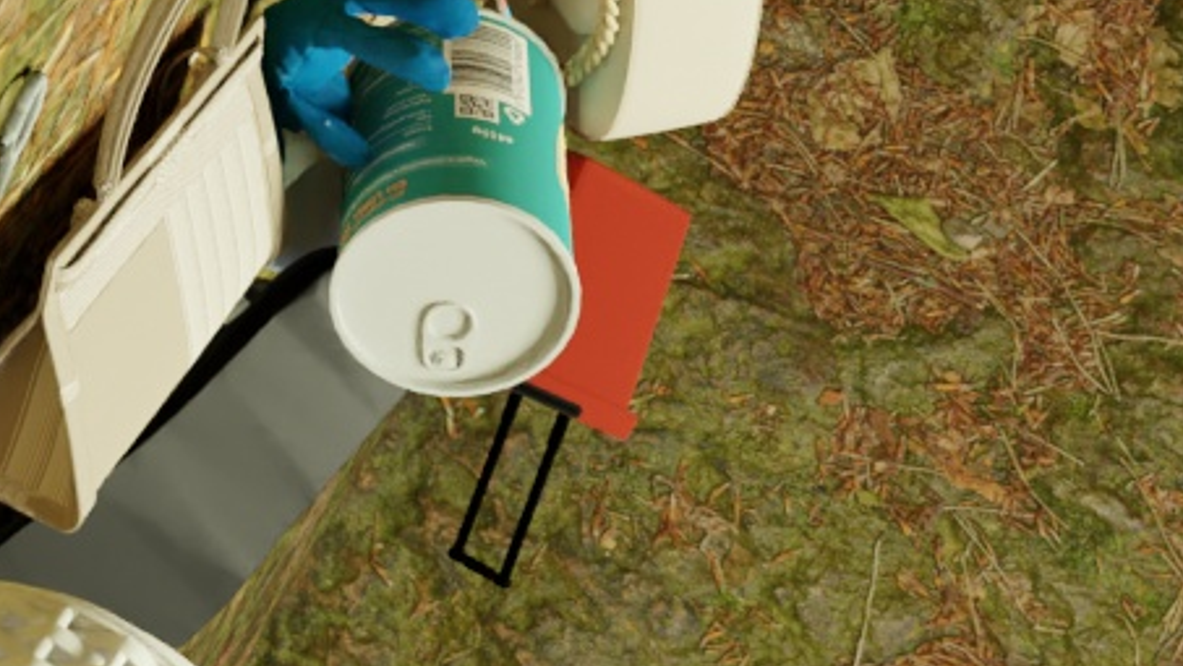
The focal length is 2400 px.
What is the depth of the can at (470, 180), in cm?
101.2
